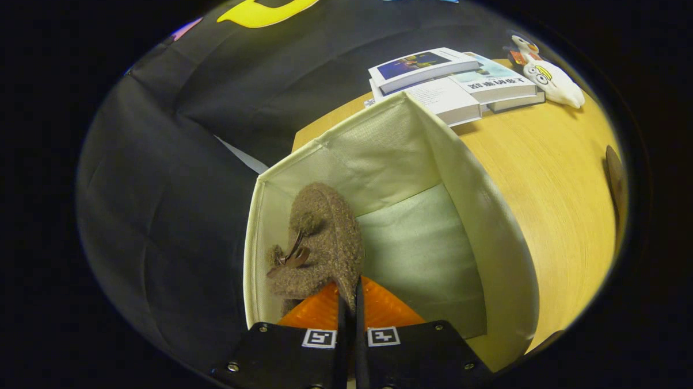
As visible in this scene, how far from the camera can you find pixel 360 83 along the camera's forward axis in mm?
526

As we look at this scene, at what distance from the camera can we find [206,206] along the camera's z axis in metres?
0.58

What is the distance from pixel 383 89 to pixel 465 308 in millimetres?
423

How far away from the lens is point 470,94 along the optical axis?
0.675 feet

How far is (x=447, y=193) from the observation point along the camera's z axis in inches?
8.89

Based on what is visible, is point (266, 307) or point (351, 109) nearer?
point (266, 307)

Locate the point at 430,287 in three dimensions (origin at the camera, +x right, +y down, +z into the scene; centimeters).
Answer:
(10.3, 13.0, 18.9)

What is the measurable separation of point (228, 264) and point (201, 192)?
0.33 meters

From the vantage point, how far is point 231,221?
2.122 feet

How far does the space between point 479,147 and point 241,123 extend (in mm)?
790

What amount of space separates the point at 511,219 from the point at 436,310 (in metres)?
0.18

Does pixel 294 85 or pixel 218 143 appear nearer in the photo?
pixel 294 85

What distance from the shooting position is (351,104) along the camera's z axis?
51.2 cm

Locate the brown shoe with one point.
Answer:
[323,244]

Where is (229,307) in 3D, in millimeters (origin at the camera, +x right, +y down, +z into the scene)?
(-436, 463, 470)

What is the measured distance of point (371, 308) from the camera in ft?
0.28

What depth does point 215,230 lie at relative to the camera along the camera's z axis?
57.9 cm

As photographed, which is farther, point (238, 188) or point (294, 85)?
point (238, 188)
